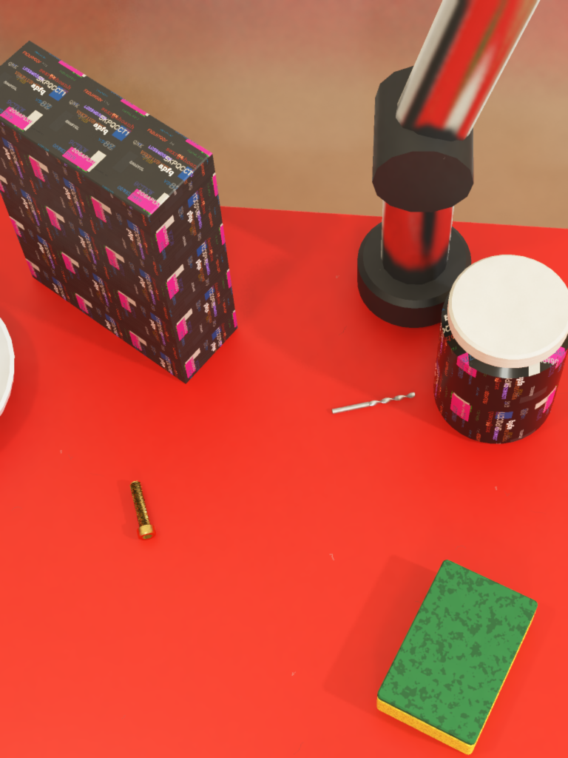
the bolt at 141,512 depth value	35.1 inches.
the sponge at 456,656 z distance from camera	32.0 inches.
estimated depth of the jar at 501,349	32.0 inches.
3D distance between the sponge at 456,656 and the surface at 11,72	18.0 inches.
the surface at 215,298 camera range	35.8 inches.
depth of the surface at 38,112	31.9 inches.
